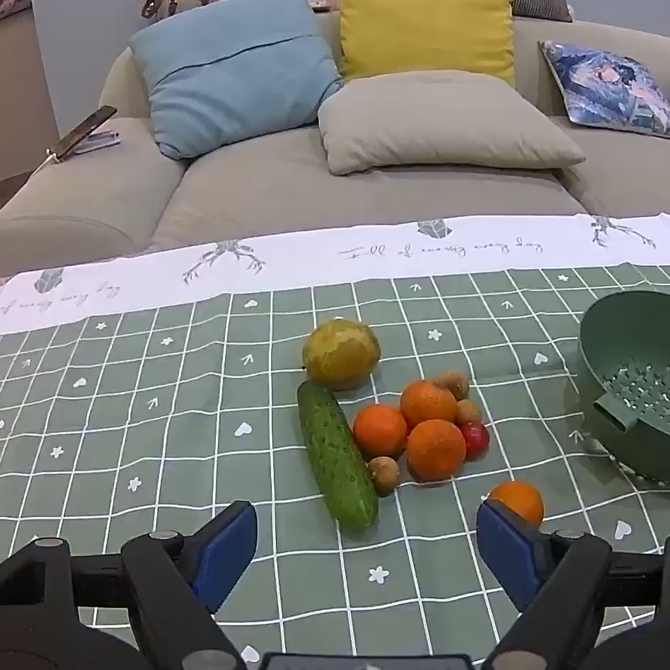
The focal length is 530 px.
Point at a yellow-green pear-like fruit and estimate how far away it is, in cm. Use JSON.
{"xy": [341, 354], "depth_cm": 45.0}
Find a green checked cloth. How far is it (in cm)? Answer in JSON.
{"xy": [117, 422], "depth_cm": 46.1}
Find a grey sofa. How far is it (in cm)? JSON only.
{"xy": [364, 189], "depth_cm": 80.4}
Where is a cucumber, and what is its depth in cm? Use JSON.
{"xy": [337, 458], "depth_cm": 38.3}
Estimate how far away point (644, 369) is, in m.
0.483
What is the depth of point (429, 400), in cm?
41.4
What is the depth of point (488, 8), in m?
1.030
